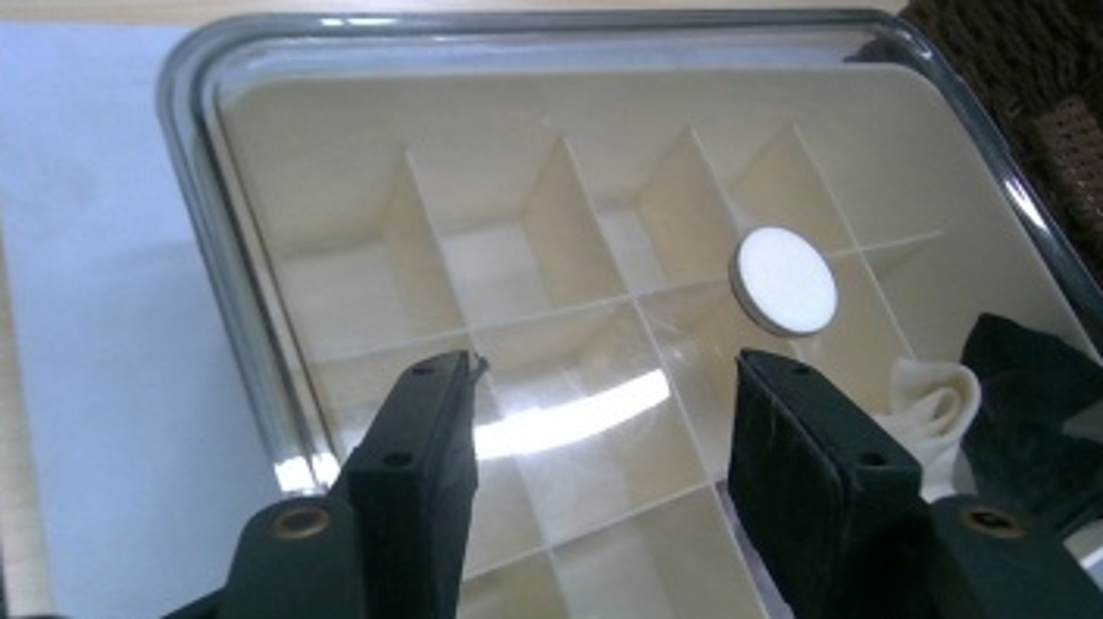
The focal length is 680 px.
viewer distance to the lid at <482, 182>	9.5 inches
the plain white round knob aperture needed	1.3 inches
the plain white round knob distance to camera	7.9 inches
